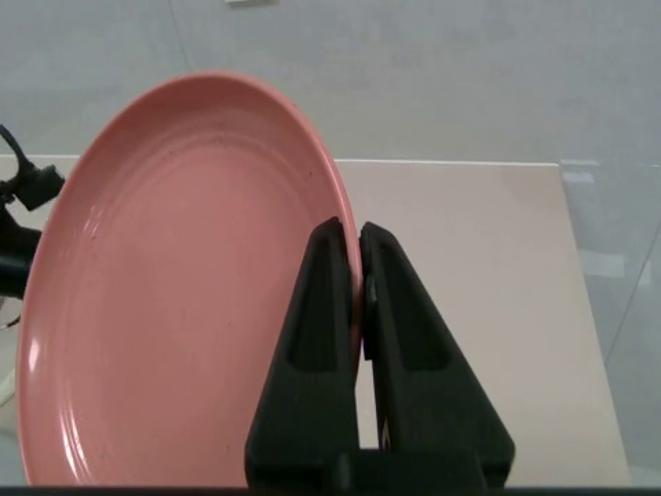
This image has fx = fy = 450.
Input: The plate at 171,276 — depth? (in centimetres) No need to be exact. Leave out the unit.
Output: 17
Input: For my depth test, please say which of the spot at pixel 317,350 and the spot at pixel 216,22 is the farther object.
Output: spot at pixel 216,22
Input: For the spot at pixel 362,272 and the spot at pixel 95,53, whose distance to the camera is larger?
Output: spot at pixel 95,53
